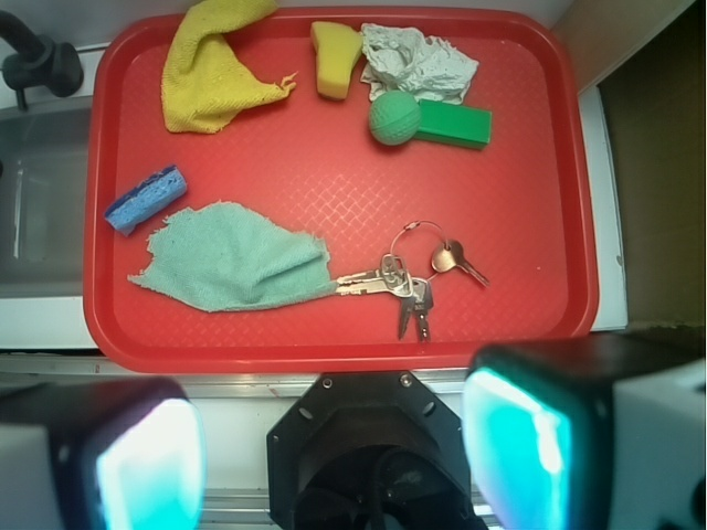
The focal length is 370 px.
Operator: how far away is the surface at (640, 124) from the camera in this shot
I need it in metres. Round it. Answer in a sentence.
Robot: The surface at (640, 124) lies at roughly 0.28 m from the camera.
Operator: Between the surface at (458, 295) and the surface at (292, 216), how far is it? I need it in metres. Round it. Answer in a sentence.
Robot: The distance separating the surface at (292, 216) and the surface at (458, 295) is roughly 0.15 m.
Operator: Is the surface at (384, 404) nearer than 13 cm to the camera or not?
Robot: no
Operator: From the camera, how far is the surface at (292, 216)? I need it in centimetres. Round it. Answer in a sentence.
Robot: Measured from the camera, the surface at (292, 216) is 30 cm away.
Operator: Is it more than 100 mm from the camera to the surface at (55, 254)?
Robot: yes
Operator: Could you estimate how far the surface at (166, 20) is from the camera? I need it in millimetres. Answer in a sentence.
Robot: The range from the camera to the surface at (166, 20) is 303 mm.
